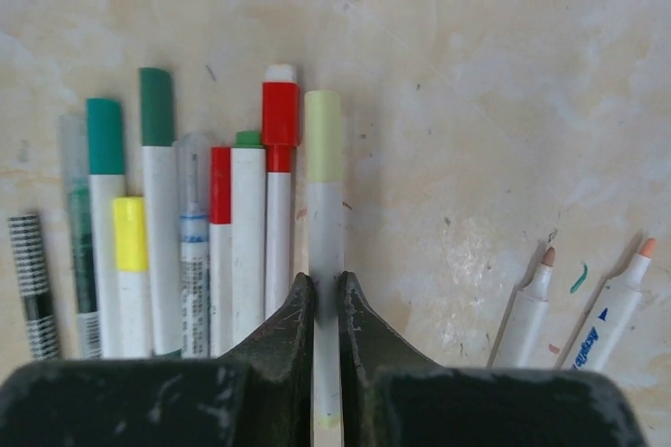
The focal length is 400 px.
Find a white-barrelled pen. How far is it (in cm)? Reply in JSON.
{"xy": [323, 234], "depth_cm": 13.9}
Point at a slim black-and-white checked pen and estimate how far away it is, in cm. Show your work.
Position in the image: (31, 270)
Edges: (18, 289), (50, 284)
Span in pixels = √((50 − 18)² + (289 − 284)²) = 32 px
Real span ≈ 1.4 cm
Distance = focal length × real span / span in pixels = 400 × 1.4 / 32 = 17.5 cm
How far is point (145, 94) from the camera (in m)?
0.16
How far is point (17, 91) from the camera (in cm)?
17.0
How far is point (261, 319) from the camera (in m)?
0.16
